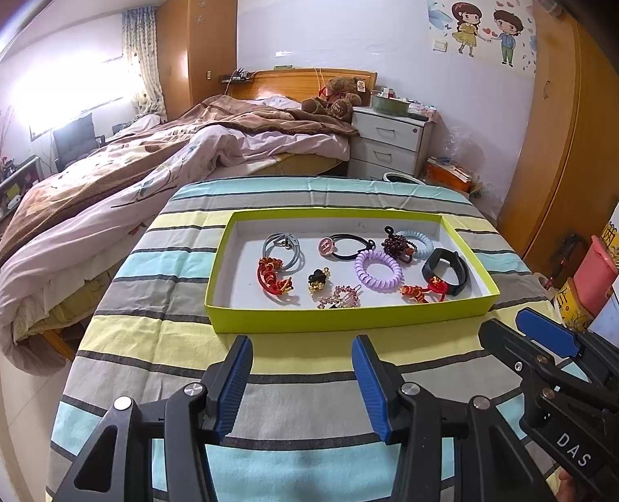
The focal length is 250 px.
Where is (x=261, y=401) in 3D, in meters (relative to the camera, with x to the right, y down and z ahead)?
(-0.034, 0.106, 0.152)

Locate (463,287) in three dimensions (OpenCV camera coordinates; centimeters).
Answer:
(16.8, 3.5, 23.4)

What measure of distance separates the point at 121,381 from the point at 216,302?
0.373 feet

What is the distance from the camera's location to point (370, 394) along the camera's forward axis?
0.081 metres

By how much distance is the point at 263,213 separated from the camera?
297 millimetres

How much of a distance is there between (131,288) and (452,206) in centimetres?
52.3

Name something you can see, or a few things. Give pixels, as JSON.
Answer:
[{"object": "bed", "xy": [144, 175]}]

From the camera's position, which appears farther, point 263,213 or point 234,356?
point 263,213

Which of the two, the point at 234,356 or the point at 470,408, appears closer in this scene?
the point at 470,408

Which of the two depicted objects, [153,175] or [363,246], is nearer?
[363,246]

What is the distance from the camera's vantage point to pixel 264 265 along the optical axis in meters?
0.241

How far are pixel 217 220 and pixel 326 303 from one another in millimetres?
208

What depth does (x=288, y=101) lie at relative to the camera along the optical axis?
162.2 cm

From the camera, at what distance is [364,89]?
1.334m

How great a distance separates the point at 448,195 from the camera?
45.4 cm

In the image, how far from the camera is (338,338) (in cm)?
19.8

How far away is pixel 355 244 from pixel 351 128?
117.4 centimetres

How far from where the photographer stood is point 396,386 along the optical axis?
0.074m
